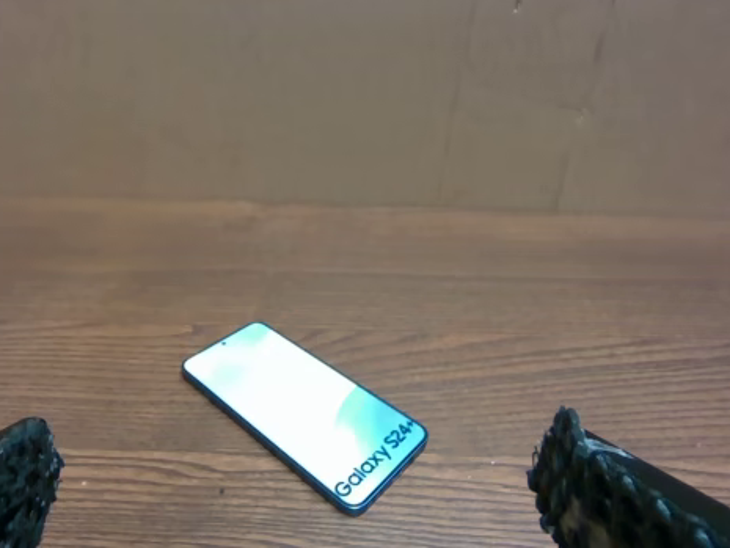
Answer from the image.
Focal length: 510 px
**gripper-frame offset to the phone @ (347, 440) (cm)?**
right: 2.5, down: 15.0, forward: 15.1

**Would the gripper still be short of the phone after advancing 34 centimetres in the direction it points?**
Nope

